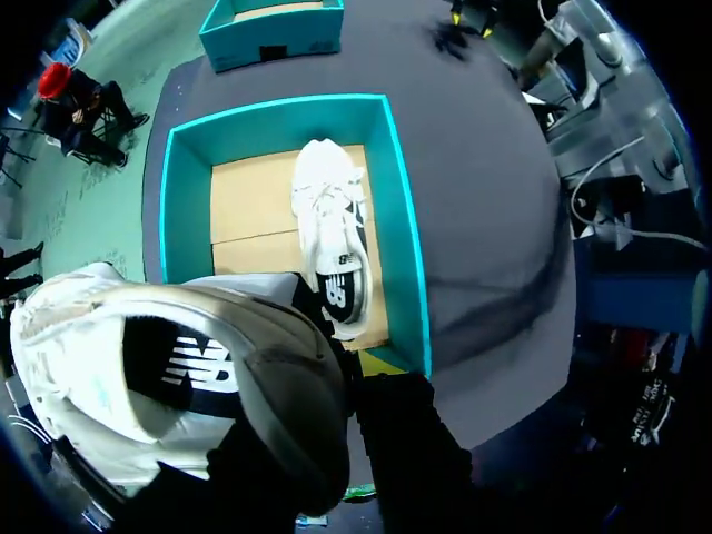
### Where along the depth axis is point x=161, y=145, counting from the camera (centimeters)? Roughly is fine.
33 centimeters

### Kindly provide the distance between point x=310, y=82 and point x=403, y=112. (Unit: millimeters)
204 millimeters

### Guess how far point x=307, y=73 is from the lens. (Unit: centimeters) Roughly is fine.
38 centimeters

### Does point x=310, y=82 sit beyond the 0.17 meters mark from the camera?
yes

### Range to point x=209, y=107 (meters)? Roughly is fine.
0.35 meters

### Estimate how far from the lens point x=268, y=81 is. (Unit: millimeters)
368 millimeters

